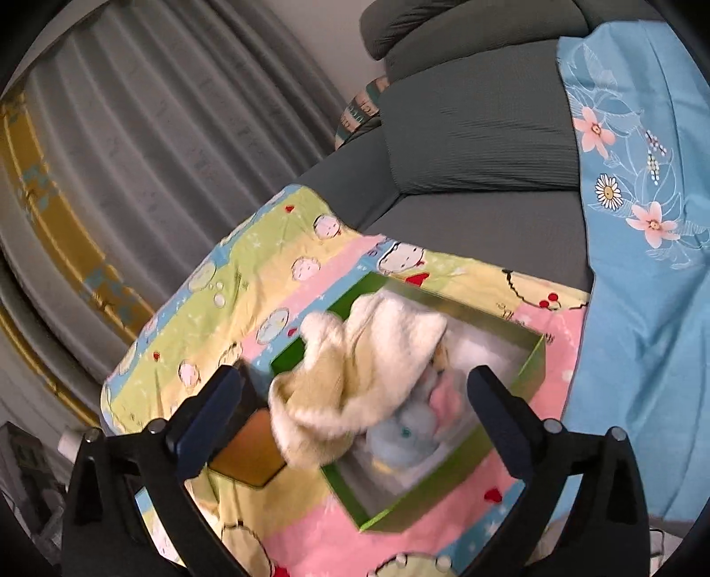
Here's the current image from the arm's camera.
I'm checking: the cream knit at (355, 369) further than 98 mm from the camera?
yes
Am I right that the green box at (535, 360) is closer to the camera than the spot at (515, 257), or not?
yes
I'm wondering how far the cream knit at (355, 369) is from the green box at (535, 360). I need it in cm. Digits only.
14.1
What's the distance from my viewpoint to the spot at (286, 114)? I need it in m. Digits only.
1.048
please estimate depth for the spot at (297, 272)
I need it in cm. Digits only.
68.5
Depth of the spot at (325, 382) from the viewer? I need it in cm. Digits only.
19.8
